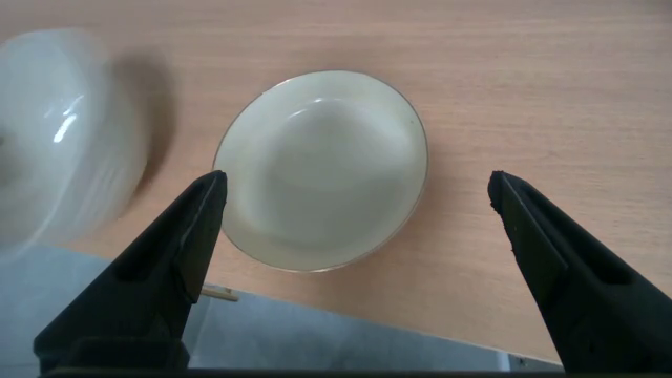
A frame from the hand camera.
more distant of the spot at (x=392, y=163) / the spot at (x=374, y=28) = The spot at (x=374, y=28).
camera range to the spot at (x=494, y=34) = 10.2 inches.
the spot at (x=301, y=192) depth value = 9.7 inches.
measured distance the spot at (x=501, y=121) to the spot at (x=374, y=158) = 3.5 inches.
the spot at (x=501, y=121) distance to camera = 9.1 inches.
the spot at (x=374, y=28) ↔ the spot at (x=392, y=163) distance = 5.2 inches.
